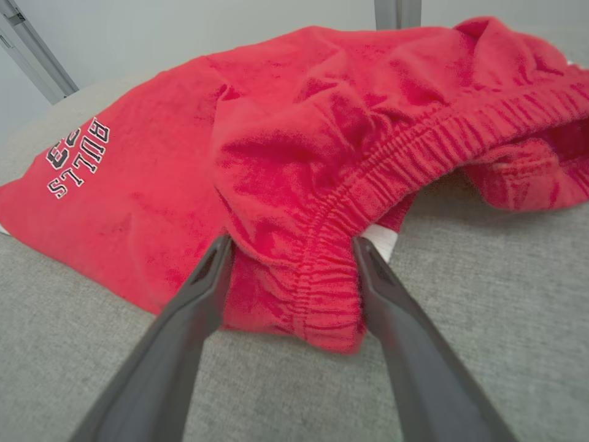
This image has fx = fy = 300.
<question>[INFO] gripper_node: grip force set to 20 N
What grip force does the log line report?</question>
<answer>20 N</answer>
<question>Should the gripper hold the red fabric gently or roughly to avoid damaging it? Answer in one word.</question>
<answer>Gently</answer>
<question>What's the distance between the elastic waistband near <319, 271> and point <83, 348>? Reply in plain English.</question>
<answer>Best guess: 0.119 m.</answer>
<question>How much more remote from the camera is point <83, 348> than point <567, 178>? Reply in plain English.</question>
<answer>Point <83, 348> is 0.023 m farther back.</answer>
<question>Quick one: depth of point <586, 298>? Reply in plain English.</question>
<answer>Somewhere near 0.096 m.</answer>
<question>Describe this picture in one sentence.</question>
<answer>Two dark gripper fingers are at a gathered, ribbed edge of a red garment with dark, white-edged lettering, which lies on a grey surface.</answer>
<question>Distance of the elastic waistband near <319, 271> from the lens? Reply in plain English.</question>
<answer>Somewhere near 0.100 m.</answer>
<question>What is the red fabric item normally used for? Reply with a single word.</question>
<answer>Wearing</answer>
